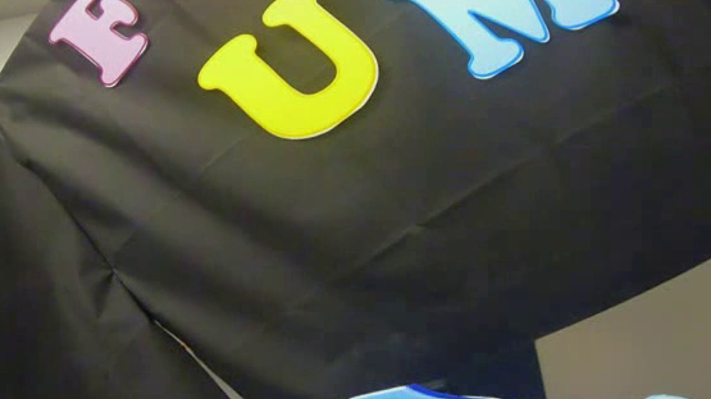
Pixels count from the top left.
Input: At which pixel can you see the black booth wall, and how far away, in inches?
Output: (x=0, y=353), 21.3 in
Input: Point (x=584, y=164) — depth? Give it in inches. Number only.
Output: 27.7
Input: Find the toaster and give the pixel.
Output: toaster not found
